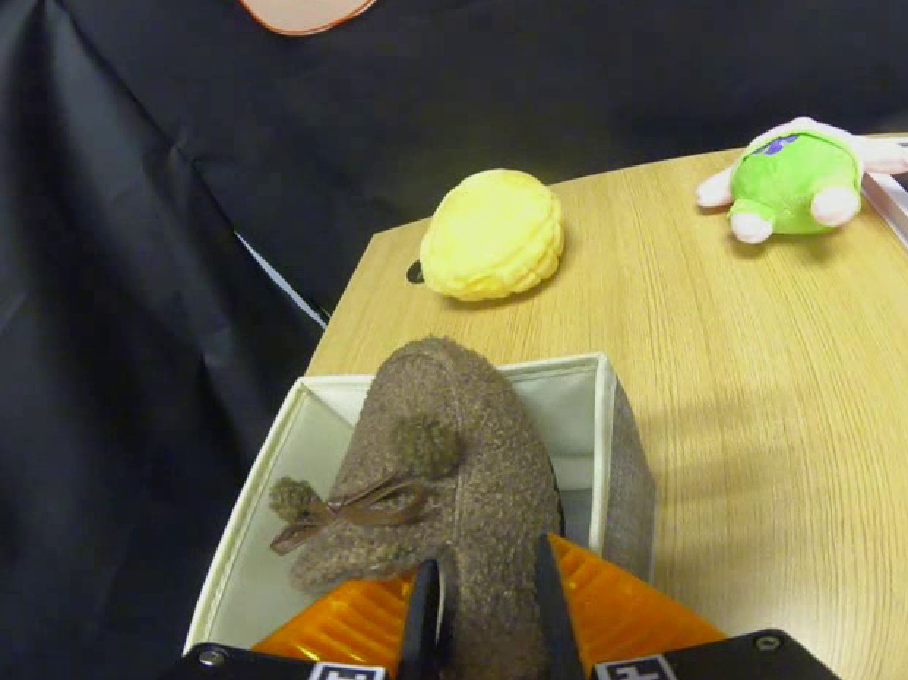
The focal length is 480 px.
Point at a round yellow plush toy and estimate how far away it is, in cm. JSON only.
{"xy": [497, 227], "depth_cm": 45.8}
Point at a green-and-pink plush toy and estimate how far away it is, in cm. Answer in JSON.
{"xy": [790, 180], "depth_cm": 33.0}
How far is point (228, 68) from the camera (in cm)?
61.4
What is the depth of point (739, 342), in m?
0.358
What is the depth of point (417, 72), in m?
0.614
